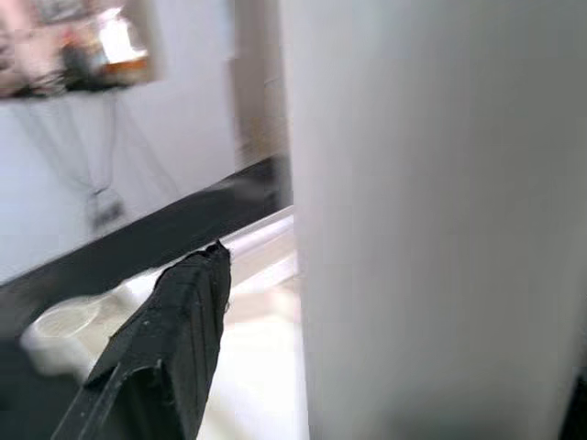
<question>How far from the camera would you say the surface at (x=153, y=300) is?
A: 3 inches
B: 6 inches</question>
<answer>A</answer>
<question>Where along the depth axis is the surface at (x=225, y=289), counting from the camera?
A: 2 inches
B: 4 inches
C: 1 inch</question>
<answer>B</answer>
<question>Of the two, the surface at (x=108, y=362) and the surface at (x=565, y=30), which is closest to the camera?
A: the surface at (x=108, y=362)
B: the surface at (x=565, y=30)</question>
<answer>B</answer>
